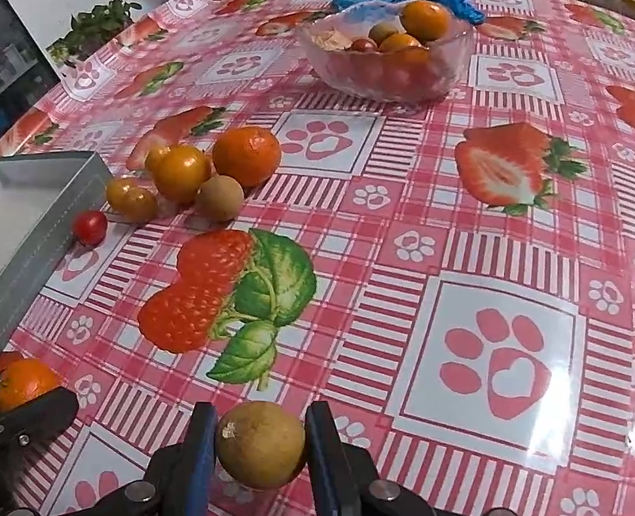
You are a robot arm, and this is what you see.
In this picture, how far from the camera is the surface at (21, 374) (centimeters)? 15 centimeters
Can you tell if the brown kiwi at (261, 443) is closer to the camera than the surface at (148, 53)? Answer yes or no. yes
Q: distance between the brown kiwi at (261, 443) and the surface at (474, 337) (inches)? 4 inches
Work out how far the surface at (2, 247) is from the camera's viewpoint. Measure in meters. 0.27 meters
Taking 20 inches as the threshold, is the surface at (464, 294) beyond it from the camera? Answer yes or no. no
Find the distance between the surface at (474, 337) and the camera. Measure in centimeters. 15 centimeters
